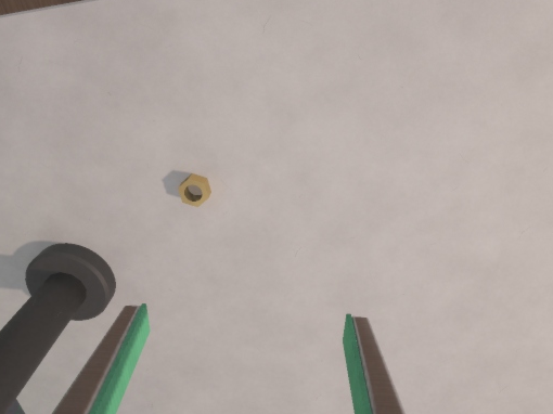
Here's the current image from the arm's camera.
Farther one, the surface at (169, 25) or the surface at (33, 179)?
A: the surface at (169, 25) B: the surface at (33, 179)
B
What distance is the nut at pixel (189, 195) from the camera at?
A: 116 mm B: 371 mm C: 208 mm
B
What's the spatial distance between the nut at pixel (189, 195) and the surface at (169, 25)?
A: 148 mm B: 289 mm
A
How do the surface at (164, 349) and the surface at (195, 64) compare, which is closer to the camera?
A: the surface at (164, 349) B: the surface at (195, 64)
B
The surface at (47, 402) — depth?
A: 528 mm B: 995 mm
A
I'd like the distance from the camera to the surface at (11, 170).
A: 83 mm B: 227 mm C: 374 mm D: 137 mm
C
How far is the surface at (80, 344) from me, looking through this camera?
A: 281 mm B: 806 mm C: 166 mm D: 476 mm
D
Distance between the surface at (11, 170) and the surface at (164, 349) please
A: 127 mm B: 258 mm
B
